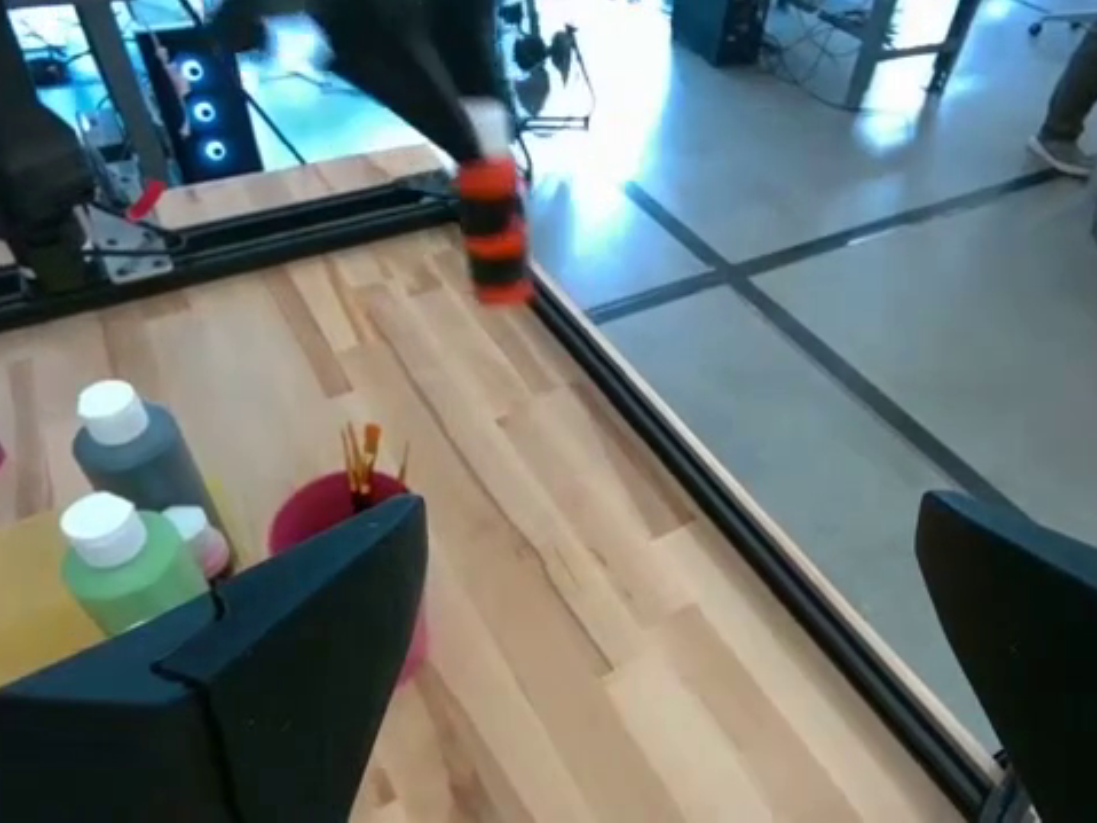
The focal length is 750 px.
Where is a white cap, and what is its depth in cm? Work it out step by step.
Location: (104, 528)
Opposite edges: (86, 495), (120, 563)
Size in the image = sqrt((120 - 86)^2 + (563 - 495)^2) = 76 px
Physical size: about 3.4 cm
Distance from the camera = focal length * physical size / size in the image = 750 * 3.4 / 76 = 33.6 cm
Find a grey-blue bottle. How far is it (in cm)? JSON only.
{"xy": [133, 457], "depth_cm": 38.3}
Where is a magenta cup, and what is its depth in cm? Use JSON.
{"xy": [317, 510], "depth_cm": 39.7}
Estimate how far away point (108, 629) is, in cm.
34.7
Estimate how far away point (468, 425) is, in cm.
60.9
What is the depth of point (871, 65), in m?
3.107
